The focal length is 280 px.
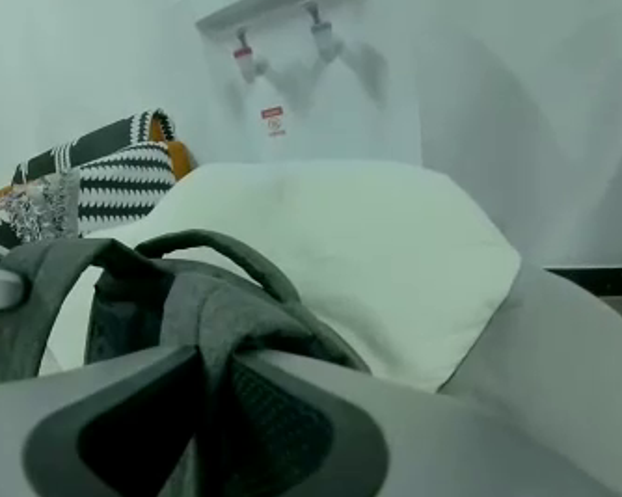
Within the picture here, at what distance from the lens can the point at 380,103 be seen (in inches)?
13.76

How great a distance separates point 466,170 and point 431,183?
0.47 meters

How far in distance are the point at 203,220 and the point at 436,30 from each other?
1.998 feet

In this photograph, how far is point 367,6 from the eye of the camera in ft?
0.90

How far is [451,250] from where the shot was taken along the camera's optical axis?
25.3 cm

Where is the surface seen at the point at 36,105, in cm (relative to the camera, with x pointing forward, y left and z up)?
(88.8, 142.8, 76.4)

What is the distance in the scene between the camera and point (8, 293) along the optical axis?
10.9 cm

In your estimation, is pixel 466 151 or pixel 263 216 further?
pixel 466 151

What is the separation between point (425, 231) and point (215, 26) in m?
0.38

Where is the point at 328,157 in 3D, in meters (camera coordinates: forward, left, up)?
(0.414, -0.030, 0.134)

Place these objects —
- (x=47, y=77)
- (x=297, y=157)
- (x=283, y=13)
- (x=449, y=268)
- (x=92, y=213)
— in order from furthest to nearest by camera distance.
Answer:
(x=47, y=77), (x=92, y=213), (x=297, y=157), (x=283, y=13), (x=449, y=268)

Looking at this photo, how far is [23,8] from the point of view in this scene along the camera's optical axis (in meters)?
0.56

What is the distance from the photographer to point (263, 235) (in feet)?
0.99

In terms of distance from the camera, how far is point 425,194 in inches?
10.68

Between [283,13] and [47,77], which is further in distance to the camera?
[47,77]

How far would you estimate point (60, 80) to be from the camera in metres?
0.78

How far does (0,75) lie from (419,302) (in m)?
2.33

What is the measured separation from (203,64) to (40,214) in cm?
44.4

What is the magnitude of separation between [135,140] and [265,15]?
2.361 feet

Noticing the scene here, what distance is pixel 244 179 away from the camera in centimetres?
33.0

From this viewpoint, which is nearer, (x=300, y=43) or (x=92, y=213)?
(x=300, y=43)

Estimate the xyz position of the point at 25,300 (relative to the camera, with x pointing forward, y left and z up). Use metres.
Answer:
(0.120, 0.178, -0.043)

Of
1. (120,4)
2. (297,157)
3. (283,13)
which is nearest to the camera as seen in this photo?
(283,13)
